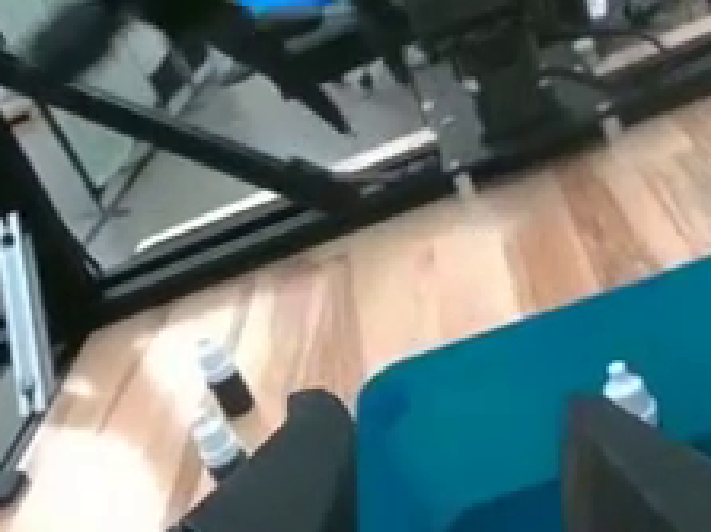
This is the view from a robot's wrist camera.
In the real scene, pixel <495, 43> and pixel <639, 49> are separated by 14.3 centimeters, point to point.
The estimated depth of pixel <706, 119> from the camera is 67.8 centimeters.
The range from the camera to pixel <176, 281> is 78.1 centimeters.
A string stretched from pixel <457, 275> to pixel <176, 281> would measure 25.5 centimeters.
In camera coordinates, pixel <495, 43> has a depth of 70.6 centimeters.
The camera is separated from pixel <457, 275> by 61.8 centimeters.
